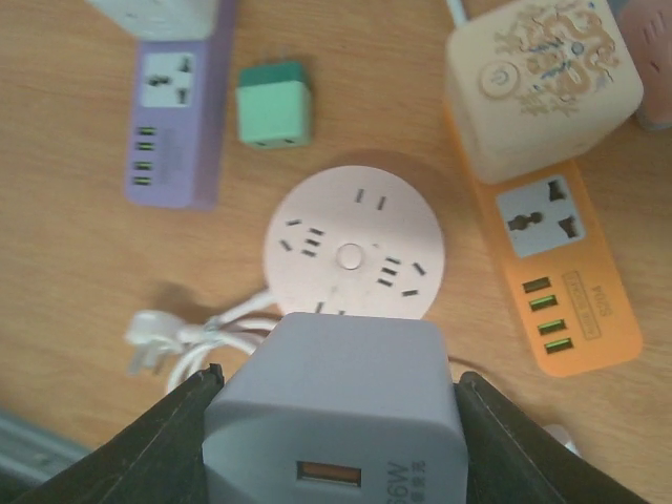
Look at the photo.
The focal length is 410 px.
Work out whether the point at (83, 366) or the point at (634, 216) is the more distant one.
The point at (83, 366).
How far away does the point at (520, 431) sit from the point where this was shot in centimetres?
6.6 cm.
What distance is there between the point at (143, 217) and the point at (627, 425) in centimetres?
32.1 cm.
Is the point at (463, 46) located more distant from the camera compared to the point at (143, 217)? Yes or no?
No.
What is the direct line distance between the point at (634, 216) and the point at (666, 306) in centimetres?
5.0 cm.
